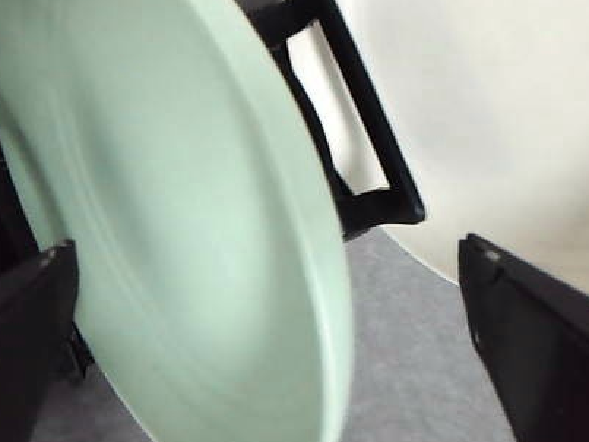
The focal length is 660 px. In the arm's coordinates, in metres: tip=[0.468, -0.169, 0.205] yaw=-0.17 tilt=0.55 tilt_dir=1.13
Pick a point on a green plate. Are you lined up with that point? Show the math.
Green plate: at (157, 139)
Going straight down, the gripper lands at: (232, 253)
Offset right in the image ≈ -0.024 m
Offset up in the image ≈ 0.037 m
Image right, in the arm's axes = (cos(yaw), sin(yaw)) = (cos(-0.17), sin(-0.17)) = (0.986, -0.169)
Image up, in the arm's axes = (-sin(yaw), cos(yaw)) = (0.169, 0.986)
Move = offset right × image right + offset up × image up = -0.024 × (0.986, -0.169) + 0.037 × (0.169, 0.986) = (-0.017, 0.041) m
Goal = tip + move = (0.468, -0.169) + (-0.017, 0.041) = (0.451, -0.128) m
Length of the move = √((-0.017)² + 0.041²) = 0.044 m
Lined up (within 0.02 m)? 0.044 ≥ 0.02, so no
